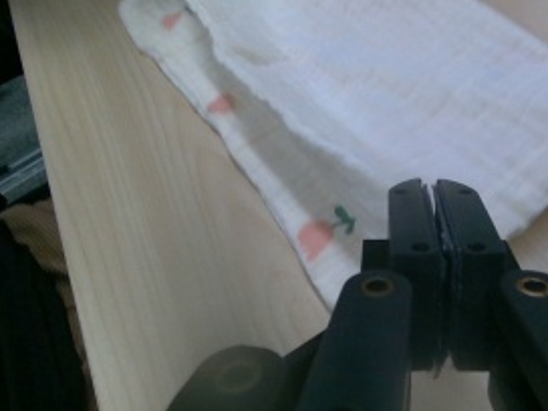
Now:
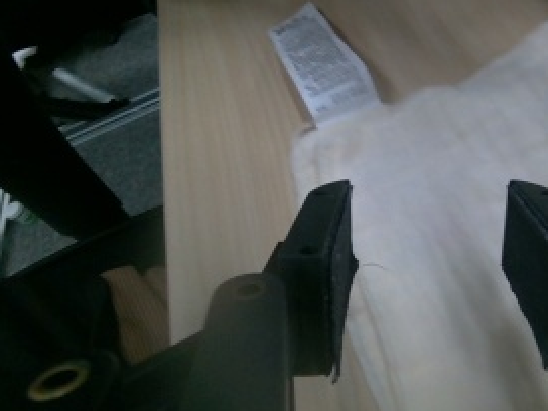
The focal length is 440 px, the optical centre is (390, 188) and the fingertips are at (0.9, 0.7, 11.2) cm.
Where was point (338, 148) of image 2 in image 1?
[155, 8]
